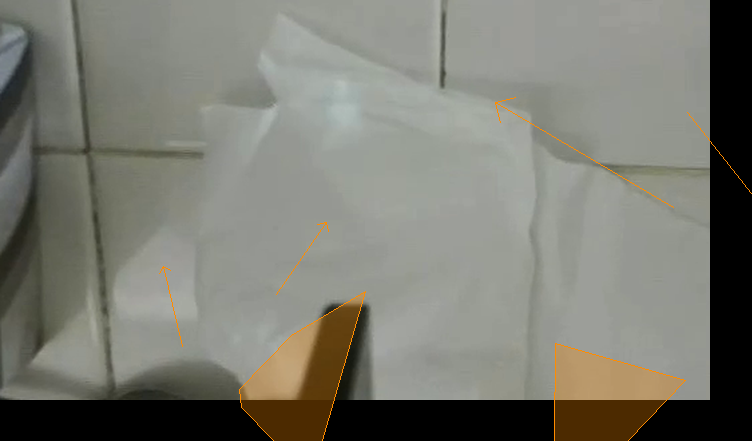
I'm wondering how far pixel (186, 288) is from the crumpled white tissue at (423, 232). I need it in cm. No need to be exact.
8 centimeters
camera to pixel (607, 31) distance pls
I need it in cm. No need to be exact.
28 centimeters
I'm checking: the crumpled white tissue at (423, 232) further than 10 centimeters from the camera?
yes
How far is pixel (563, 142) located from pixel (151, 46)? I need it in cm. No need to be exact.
13 centimeters
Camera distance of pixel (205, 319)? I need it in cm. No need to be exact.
33 centimeters
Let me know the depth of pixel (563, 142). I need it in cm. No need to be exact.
29 centimeters
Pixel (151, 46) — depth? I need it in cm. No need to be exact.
30 centimeters
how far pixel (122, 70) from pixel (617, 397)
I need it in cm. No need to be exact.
19 centimeters
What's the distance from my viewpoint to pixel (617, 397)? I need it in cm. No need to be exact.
32 centimeters
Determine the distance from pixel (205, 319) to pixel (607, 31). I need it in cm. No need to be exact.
16 centimeters
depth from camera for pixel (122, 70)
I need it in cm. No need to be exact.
31 centimeters
